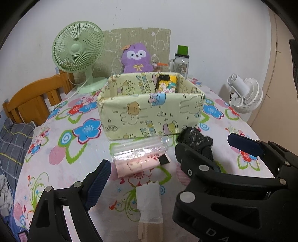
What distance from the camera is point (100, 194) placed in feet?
0.49

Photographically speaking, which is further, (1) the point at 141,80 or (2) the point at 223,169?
(1) the point at 141,80

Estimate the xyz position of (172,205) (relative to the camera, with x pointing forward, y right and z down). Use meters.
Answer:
(0.142, 0.033, 0.112)

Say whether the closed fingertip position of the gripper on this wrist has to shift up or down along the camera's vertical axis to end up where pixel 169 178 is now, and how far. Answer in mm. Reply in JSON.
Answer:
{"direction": "down", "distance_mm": 45}

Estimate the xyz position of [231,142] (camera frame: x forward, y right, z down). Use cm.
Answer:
(13.2, 11.4, 1.7)

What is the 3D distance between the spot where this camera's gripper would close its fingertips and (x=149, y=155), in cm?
6.8

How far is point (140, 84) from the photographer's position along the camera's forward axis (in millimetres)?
299

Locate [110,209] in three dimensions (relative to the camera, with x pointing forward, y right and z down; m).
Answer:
(0.134, -0.059, 0.118)

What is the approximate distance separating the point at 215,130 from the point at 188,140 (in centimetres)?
11.5

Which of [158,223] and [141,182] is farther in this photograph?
[141,182]

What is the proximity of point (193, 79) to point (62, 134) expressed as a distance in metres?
0.65

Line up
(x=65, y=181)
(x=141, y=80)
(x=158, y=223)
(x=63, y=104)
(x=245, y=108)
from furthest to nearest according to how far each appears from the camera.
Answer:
(x=245, y=108) → (x=63, y=104) → (x=141, y=80) → (x=65, y=181) → (x=158, y=223)

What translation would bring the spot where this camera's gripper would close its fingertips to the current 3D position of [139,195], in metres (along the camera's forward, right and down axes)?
(0.013, -0.016, 0.058)

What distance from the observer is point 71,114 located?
312 mm

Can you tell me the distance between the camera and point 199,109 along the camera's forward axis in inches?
8.15

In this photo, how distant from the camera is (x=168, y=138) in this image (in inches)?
9.45

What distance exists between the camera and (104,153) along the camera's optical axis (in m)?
0.21

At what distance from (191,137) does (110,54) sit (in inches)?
22.73

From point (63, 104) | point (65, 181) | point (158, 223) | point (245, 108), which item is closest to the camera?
point (158, 223)

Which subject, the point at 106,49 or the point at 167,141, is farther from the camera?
the point at 106,49

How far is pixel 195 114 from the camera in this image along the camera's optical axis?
21.3 centimetres

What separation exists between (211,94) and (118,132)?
0.42m

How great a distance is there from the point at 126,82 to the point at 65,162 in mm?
250

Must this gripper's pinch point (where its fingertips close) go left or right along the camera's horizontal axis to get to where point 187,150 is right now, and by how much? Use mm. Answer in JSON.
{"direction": "right", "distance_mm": 32}

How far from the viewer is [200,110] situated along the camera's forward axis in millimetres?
210

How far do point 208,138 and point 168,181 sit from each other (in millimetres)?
105

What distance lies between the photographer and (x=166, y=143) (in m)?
0.23
